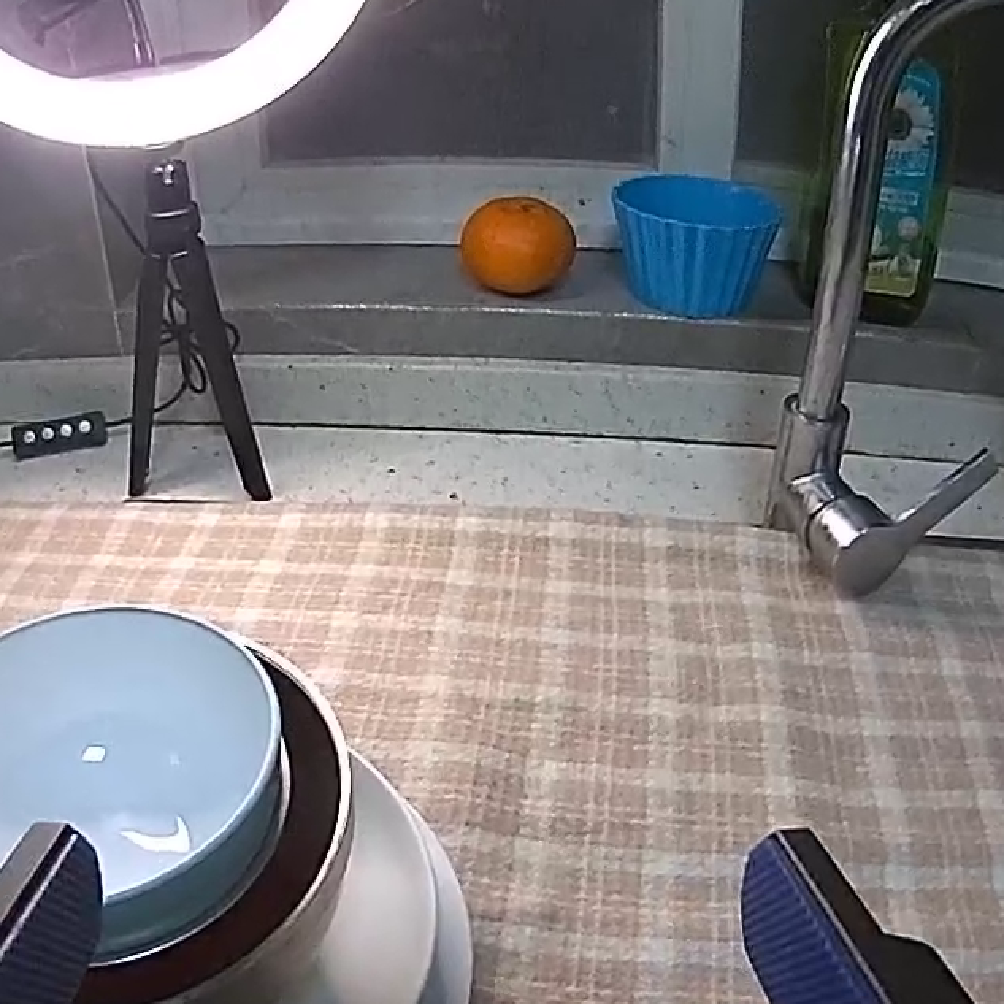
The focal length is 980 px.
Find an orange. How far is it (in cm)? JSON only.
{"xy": [513, 243], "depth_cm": 59.4}
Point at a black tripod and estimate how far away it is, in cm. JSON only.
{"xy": [178, 257], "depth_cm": 52.3}
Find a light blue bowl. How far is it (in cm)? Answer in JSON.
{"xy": [126, 722], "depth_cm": 27.1}
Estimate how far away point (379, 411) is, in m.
0.66
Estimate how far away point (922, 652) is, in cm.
42.7
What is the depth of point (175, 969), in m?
0.21
